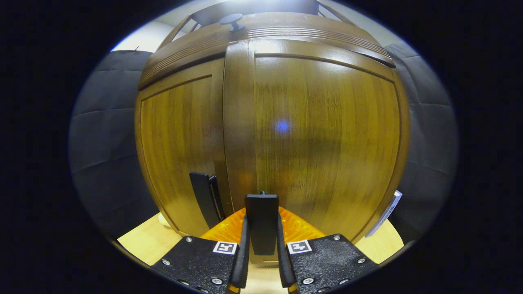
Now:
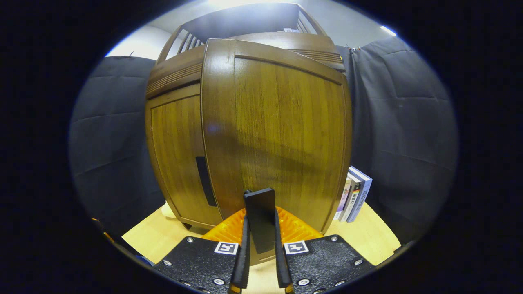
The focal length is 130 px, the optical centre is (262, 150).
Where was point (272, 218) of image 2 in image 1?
on the gripper
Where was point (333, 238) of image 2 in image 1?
on the gripper
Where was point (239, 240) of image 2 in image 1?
on the gripper
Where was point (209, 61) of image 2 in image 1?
moved
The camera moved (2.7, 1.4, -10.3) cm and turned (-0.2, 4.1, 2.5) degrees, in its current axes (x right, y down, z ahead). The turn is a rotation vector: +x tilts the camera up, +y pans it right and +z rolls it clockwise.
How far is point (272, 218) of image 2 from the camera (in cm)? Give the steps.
Same point in image 1: it moves with the camera, so can't triangulate
Depth by eye ≈ 11.5 cm
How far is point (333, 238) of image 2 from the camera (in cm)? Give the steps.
Same point in image 1: it moves with the camera, so can't triangulate
Depth by eye ≈ 5.7 cm
